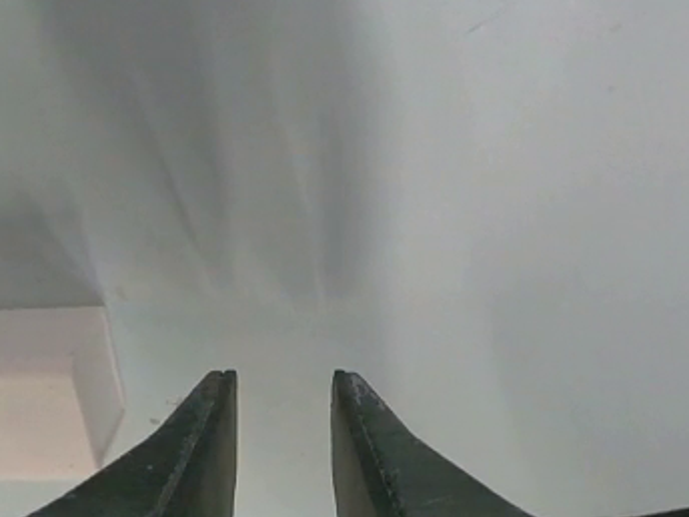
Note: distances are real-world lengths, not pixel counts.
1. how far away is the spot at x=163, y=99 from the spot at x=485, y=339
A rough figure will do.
8 cm
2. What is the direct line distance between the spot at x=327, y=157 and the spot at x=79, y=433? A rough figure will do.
7 cm
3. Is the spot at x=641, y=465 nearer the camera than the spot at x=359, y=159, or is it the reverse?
the spot at x=359, y=159
